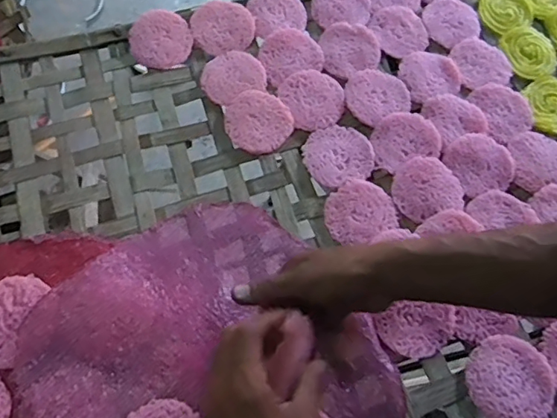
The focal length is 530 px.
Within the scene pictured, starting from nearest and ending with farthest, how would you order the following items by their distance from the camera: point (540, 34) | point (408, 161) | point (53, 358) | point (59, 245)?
point (53, 358)
point (59, 245)
point (408, 161)
point (540, 34)

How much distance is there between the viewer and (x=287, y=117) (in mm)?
607

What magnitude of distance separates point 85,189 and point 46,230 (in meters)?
0.06

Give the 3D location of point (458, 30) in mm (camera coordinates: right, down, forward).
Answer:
(235, -234, 666)

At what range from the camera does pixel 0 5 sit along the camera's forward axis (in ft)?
2.18

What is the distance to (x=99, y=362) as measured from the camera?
1.610ft

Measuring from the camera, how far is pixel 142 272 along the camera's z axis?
1.737 feet

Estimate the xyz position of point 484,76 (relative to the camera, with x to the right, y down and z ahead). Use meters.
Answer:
(0.256, -0.165, 0.641)

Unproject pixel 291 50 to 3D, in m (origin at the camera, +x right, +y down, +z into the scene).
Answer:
(0.016, -0.198, 0.637)

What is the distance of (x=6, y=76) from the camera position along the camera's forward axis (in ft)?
1.99

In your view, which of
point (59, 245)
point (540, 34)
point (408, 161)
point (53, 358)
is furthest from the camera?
point (540, 34)

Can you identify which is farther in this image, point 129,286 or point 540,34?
point 540,34

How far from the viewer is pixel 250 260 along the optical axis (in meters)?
0.56

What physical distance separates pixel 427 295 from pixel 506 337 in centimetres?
13.8

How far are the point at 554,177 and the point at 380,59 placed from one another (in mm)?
243

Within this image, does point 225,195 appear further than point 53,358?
Yes

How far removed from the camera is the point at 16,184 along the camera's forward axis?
57.2 cm

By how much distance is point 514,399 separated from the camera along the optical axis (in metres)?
0.50

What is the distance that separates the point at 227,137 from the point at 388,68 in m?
0.23

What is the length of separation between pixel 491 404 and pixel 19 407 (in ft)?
1.36

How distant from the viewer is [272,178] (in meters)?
0.60

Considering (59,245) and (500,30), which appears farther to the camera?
(500,30)

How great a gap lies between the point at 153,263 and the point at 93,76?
0.24 meters
